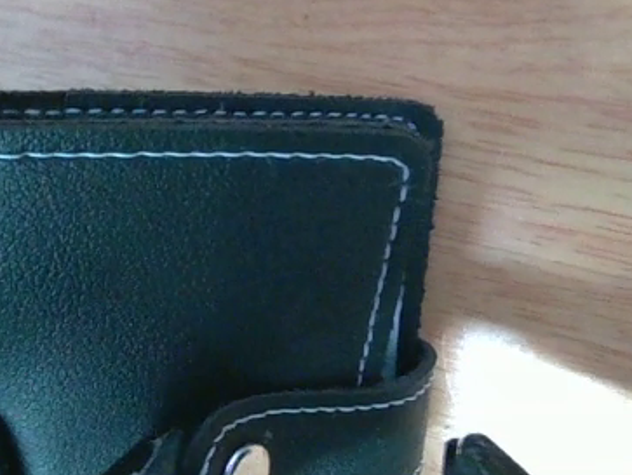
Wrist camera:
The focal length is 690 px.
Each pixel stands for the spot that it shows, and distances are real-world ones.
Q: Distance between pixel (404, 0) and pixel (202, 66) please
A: 1.6 inches.
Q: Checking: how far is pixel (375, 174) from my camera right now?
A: 3.1 inches.
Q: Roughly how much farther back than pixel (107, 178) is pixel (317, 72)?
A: 1.6 inches.
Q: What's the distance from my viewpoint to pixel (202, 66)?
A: 5.0 inches.
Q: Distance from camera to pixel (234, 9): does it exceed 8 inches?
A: Nope.
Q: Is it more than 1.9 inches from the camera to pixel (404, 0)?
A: Yep.
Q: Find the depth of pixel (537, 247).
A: 4.3 inches.
